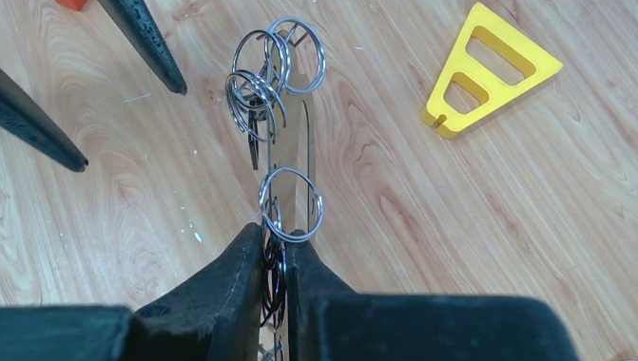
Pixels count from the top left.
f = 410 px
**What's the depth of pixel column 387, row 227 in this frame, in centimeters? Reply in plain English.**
In this image, the depth of pixel column 387, row 227 is roughly 33 centimeters.

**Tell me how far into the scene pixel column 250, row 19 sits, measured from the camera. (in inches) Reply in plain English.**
From the lens, pixel column 250, row 19 is about 15 inches away.

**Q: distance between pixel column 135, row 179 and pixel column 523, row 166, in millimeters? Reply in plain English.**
Between pixel column 135, row 179 and pixel column 523, row 166, the distance is 325 millimeters.

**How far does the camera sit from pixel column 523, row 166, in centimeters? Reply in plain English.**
From the viewpoint of this photo, pixel column 523, row 166 is 36 centimeters away.

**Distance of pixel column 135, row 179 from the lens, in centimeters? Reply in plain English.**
The distance between the lens and pixel column 135, row 179 is 32 centimeters.

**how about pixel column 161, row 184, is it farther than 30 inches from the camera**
no

